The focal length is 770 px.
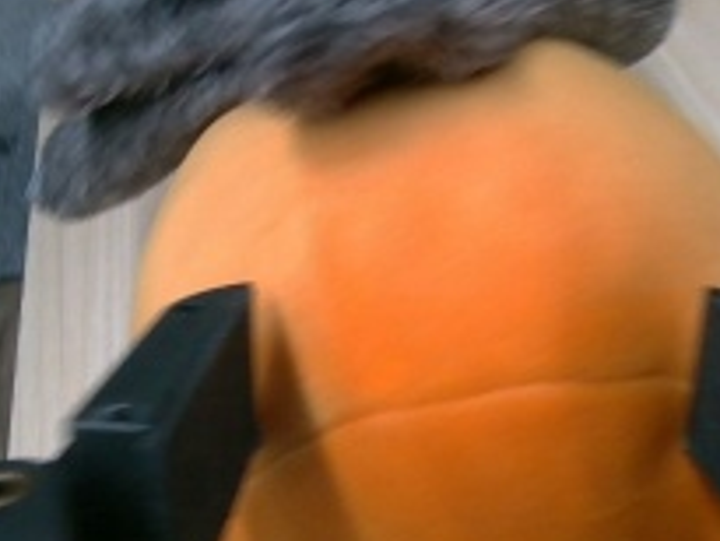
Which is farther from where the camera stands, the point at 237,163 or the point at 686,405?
the point at 237,163

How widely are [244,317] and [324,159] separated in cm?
4.0

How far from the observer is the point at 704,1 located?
0.27 m

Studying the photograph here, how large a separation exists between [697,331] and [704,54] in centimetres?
19.7

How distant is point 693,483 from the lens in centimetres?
8.9

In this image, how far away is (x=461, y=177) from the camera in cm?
11.4

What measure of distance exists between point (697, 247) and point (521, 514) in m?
0.04

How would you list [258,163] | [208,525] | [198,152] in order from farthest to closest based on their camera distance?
1. [198,152]
2. [258,163]
3. [208,525]

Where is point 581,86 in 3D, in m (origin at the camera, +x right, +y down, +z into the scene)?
(0.033, -0.028, 0.113)

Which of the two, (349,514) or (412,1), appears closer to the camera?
(349,514)

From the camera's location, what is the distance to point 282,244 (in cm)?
9.9

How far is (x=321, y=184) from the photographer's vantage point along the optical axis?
119 mm

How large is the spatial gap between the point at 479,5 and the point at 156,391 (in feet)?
0.26

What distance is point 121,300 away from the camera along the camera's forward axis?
234 mm

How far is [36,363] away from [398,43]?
160 mm

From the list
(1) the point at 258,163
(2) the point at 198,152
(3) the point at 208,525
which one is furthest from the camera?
(2) the point at 198,152

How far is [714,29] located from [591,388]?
223mm

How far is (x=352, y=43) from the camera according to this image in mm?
112

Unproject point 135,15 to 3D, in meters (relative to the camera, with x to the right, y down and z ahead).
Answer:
(-0.041, -0.047, 0.144)

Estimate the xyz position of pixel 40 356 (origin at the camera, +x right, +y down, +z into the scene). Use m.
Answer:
(-0.093, 0.025, 0.226)

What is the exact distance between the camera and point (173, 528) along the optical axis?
6.8 centimetres

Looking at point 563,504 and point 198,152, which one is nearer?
point 563,504

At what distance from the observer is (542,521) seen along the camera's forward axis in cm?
8.6
